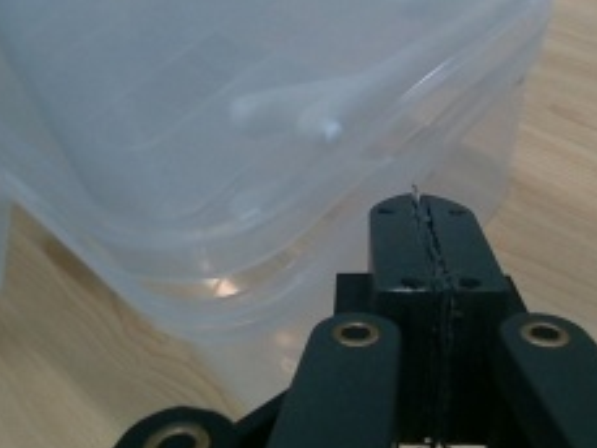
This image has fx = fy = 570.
How far does the camera sit from pixel (243, 402)? I need it in inches.
9.4 inches or so.
How far away does pixel (527, 37) sit from the point where this was shot? I need it in inches.
Approximately 7.7 inches.
How do pixel (587, 149) and pixel (82, 433) compare, which is closer to the camera?
Pixel (82, 433), I think.
Need depth of pixel (61, 324) from the camera. I need it in inches.
Depth: 11.1 inches.
what is distance between pixel (527, 37) and pixel (82, 433)
I need it in inches.
About 9.3 inches, straight-line.
